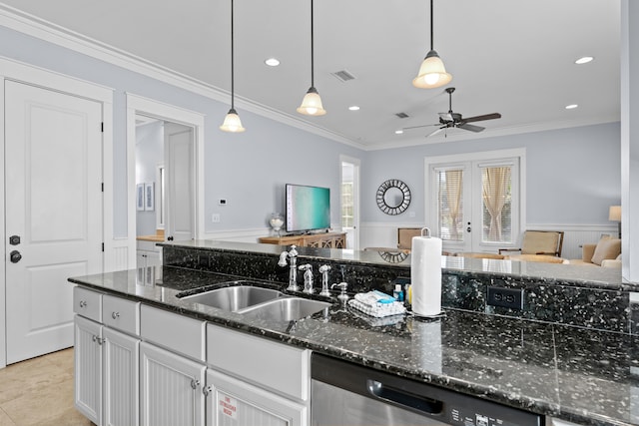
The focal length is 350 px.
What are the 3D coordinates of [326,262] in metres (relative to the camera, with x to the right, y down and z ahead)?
(0.04, 0.25, 1.75)

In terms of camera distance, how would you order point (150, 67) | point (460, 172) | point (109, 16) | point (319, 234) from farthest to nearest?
point (460, 172) → point (319, 234) → point (150, 67) → point (109, 16)

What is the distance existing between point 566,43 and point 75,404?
4.64m

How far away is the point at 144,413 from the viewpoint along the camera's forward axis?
158cm

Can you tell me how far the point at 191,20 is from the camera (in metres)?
2.77

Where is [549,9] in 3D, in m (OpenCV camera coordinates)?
(1.75, -1.55, 2.62)

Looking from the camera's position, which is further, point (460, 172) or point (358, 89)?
point (460, 172)

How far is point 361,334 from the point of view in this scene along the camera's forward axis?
112cm

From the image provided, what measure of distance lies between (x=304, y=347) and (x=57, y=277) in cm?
296

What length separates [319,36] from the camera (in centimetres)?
301

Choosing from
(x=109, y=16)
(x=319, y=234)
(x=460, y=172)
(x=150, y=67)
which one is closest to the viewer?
(x=109, y=16)

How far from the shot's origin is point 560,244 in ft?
18.4

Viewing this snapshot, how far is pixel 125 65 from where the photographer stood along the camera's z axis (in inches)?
134

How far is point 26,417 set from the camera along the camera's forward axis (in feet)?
6.81

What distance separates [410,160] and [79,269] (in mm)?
6039

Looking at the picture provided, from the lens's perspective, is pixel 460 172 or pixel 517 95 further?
pixel 460 172

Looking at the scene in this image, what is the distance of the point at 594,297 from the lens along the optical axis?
116 centimetres

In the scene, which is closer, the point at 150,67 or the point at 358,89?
the point at 150,67

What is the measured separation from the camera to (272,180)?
530 cm

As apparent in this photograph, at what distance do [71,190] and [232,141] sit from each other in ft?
6.56

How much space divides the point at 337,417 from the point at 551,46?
3708 millimetres

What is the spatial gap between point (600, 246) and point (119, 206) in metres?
5.72

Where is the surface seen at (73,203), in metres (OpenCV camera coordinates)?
(-2.20, -0.09, 3.09)
